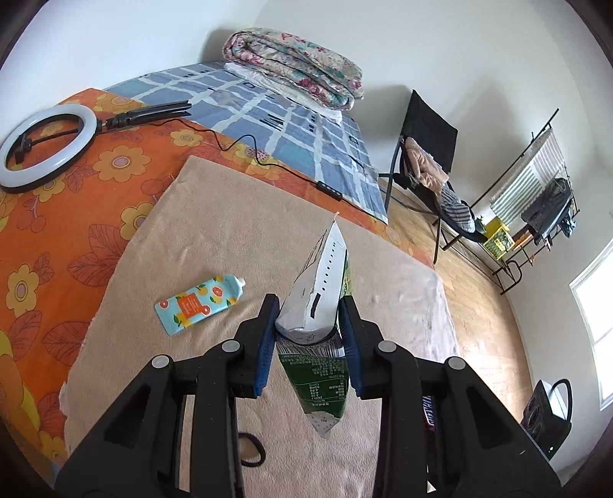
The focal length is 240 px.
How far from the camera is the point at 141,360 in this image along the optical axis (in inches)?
6.34

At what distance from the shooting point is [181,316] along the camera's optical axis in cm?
21.0

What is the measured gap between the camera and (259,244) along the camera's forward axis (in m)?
0.33

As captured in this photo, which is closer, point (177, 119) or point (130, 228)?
point (130, 228)

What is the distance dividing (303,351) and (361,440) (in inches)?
9.49

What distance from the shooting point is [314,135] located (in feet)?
2.72

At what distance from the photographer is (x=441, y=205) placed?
3.311 ft

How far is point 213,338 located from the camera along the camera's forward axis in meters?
0.22

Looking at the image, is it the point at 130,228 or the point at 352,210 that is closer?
the point at 130,228

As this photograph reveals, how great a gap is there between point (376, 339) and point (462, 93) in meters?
2.04

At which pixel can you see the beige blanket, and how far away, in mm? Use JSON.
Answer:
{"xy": [230, 230], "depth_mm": 315}

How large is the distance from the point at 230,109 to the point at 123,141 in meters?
0.40

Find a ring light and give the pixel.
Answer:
(46, 148)

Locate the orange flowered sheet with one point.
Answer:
(57,230)

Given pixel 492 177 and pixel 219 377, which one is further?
pixel 492 177

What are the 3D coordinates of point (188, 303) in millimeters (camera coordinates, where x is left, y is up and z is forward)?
(126, -65, 221)

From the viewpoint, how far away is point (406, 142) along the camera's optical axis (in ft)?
4.20

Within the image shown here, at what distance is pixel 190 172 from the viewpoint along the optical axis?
0.34 meters

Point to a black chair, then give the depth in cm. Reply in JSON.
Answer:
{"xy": [433, 132], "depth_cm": 138.0}

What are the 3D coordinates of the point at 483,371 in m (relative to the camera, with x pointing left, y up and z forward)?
(-1.095, -0.805, 1.000)

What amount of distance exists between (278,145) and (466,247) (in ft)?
7.42
